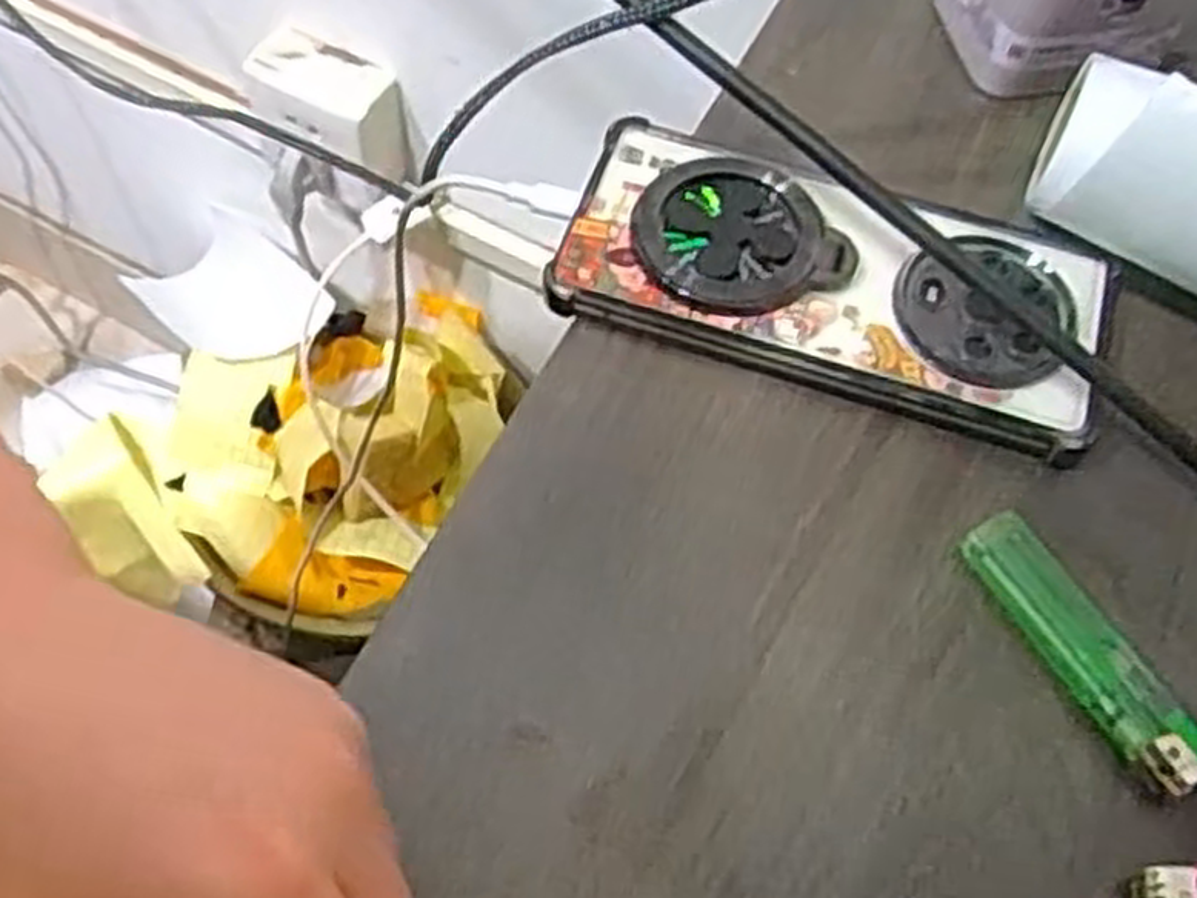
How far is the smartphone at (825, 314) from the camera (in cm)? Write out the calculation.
Opposite edges: (563, 233), (1092, 396)
True size parallel to the image plane ≈ 17.0 cm
Size in the image = √((1092 − 563)² + (396 − 233)²) = 554 px
Focal length ≈ 1200 px
Depth = focal length × true size / size in the image = 1200 × 17.0 / 554 = 36.8 cm
